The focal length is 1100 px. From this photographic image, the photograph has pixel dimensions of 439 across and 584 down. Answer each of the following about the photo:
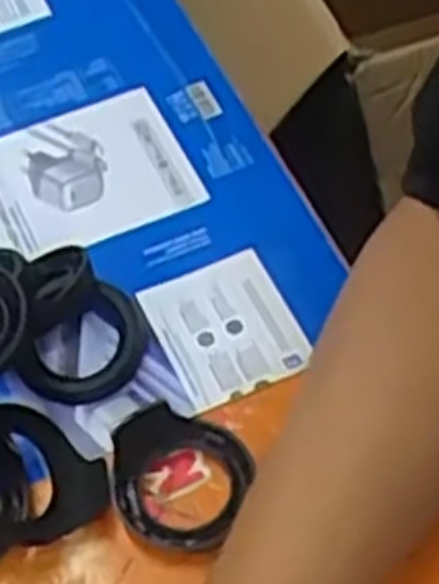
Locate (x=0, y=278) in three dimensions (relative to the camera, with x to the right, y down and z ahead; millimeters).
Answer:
(-97, -5, 496)

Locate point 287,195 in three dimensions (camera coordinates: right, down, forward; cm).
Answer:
(3.5, -4.9, 57.6)

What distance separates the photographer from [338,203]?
73.4 cm

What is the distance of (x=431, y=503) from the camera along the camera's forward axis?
1.424 ft

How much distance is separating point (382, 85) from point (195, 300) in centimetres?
25.1

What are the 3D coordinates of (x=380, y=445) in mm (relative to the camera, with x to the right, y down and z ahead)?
(64, 61, 429)

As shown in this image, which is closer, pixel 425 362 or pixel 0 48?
pixel 425 362

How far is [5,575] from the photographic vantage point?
1.526 feet

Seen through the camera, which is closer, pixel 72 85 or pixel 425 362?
pixel 425 362

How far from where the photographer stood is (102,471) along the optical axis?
47.5 cm

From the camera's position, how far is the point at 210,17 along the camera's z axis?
83.3 centimetres

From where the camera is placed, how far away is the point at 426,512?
1.420 ft

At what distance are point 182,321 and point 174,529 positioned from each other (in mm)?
113

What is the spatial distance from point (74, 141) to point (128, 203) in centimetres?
5.2

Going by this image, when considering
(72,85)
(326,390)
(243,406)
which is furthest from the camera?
(72,85)

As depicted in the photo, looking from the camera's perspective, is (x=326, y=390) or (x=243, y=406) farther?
(x=243, y=406)

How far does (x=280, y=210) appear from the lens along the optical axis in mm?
570

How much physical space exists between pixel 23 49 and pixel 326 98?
19.6cm

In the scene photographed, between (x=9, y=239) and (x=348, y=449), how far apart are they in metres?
0.237

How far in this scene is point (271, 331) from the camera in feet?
1.728

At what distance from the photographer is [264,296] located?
53.8 cm

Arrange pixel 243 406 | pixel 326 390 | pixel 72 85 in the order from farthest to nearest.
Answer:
pixel 72 85, pixel 243 406, pixel 326 390

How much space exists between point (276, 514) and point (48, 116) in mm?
303
